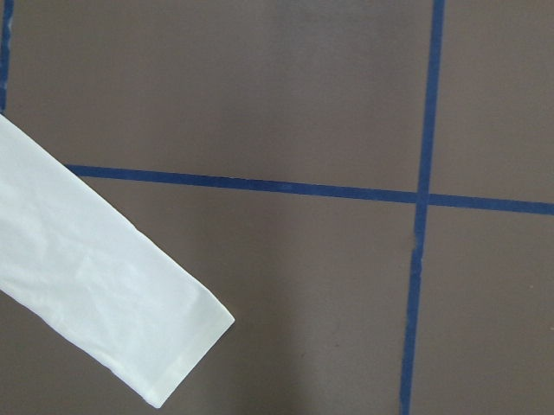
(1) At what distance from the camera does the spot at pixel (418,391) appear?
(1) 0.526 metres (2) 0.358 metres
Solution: (2)
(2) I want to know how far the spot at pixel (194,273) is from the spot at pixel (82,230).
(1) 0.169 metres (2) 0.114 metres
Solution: (2)
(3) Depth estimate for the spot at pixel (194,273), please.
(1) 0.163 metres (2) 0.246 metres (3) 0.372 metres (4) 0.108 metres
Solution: (3)
